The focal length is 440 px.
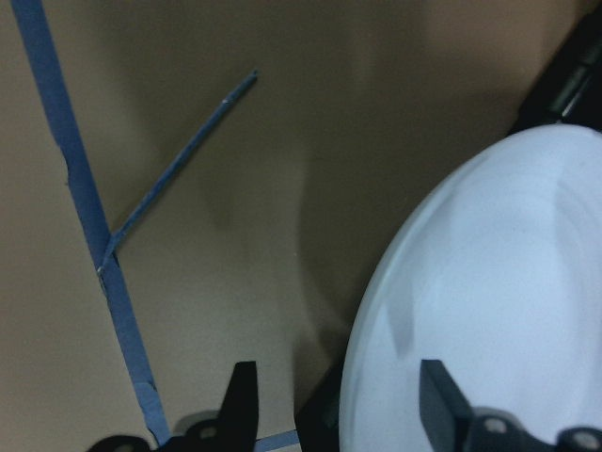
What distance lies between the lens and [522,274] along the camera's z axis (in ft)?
0.684

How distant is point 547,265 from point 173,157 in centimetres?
18.1

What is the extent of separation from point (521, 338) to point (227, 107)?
0.176 m

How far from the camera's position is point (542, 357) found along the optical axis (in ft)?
0.726

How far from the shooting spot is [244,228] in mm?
206

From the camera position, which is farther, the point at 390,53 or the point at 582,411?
the point at 582,411

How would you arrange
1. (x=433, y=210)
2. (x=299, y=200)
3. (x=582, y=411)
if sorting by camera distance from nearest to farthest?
(x=433, y=210)
(x=299, y=200)
(x=582, y=411)

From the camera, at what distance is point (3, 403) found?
20.9 centimetres

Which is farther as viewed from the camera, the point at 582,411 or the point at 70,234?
the point at 582,411

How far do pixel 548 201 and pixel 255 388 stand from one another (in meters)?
0.154

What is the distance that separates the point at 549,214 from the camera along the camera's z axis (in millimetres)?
202

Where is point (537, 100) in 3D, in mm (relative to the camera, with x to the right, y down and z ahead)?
(111, -60, 212)

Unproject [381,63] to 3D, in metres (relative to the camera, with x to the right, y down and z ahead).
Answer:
(0.032, -0.071, 0.193)

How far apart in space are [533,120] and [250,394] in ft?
0.598

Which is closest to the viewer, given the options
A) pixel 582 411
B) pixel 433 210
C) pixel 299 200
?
pixel 433 210

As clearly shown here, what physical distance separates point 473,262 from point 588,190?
0.063m

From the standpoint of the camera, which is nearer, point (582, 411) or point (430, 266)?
point (430, 266)

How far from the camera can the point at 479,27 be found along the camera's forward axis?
198 millimetres

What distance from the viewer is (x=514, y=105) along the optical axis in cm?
21.7

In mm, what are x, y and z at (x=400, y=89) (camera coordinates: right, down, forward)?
(41, -61, 199)

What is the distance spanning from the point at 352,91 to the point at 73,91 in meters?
0.113

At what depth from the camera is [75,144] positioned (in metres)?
0.178

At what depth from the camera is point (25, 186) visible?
17.8cm
